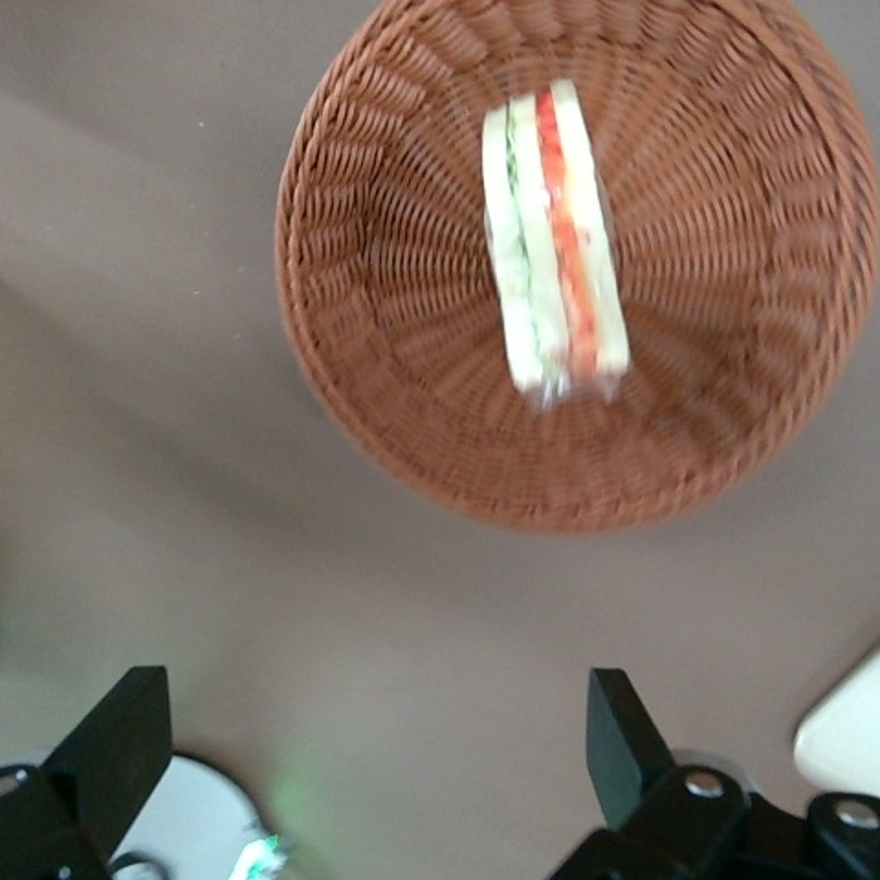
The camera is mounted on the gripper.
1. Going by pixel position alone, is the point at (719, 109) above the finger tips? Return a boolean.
True.
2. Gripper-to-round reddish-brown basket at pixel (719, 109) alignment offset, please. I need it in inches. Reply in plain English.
I'd say 6.0 inches right and 7.4 inches up.
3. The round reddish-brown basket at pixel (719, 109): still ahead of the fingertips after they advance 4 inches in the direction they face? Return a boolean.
True
